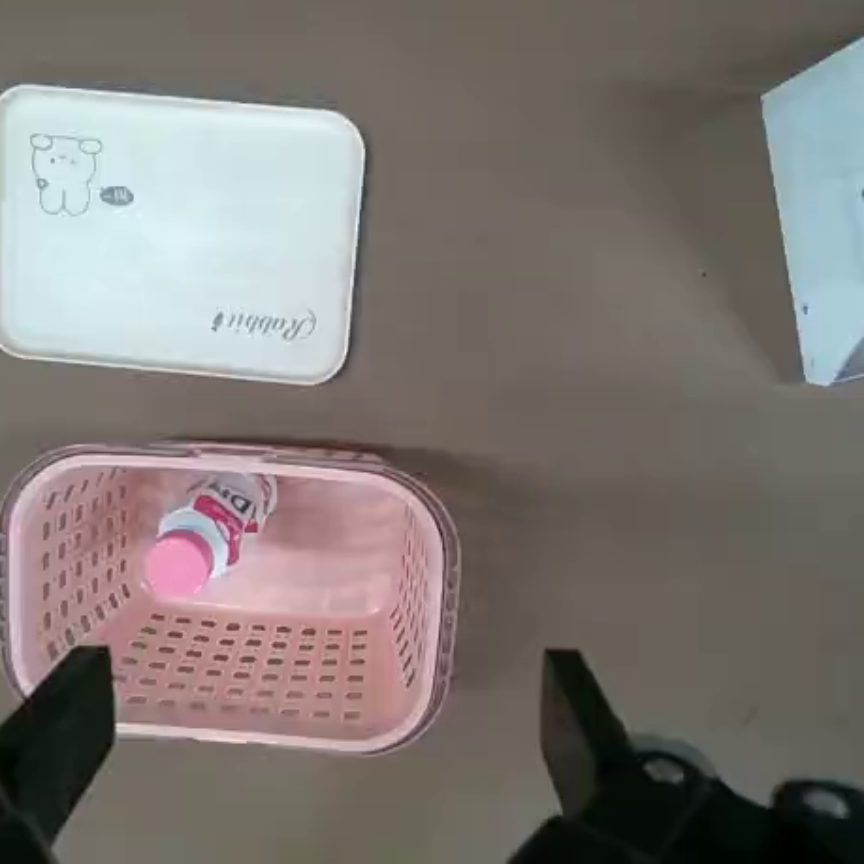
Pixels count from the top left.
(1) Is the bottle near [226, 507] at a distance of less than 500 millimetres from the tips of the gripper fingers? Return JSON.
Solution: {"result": true}
